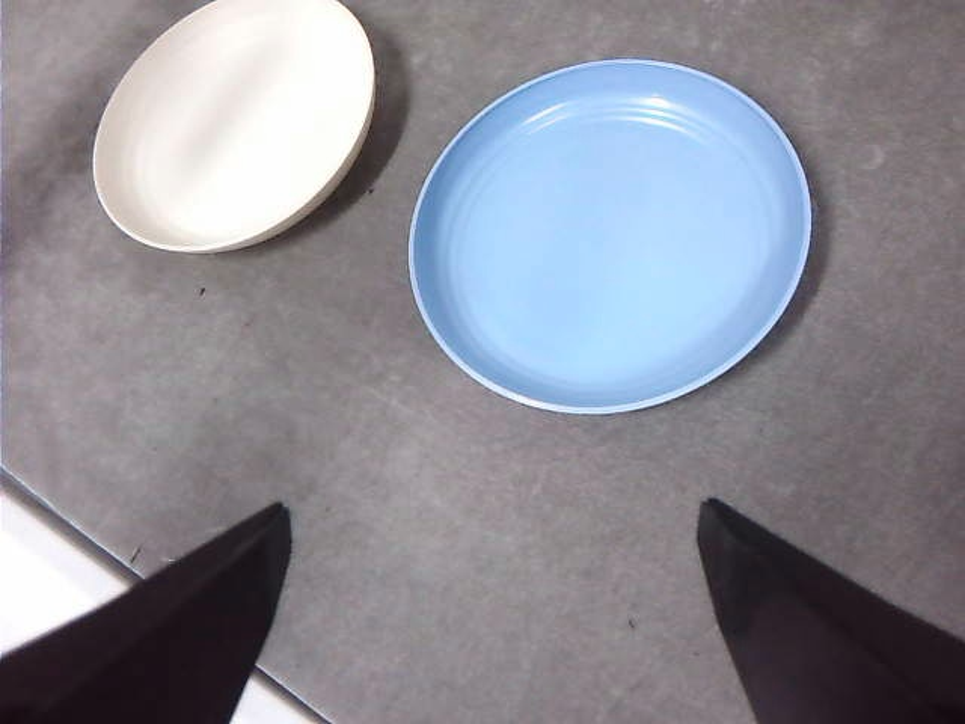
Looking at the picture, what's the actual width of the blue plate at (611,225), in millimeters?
199 mm.
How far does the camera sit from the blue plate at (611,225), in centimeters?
36.4 cm.
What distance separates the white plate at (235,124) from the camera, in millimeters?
453 mm.
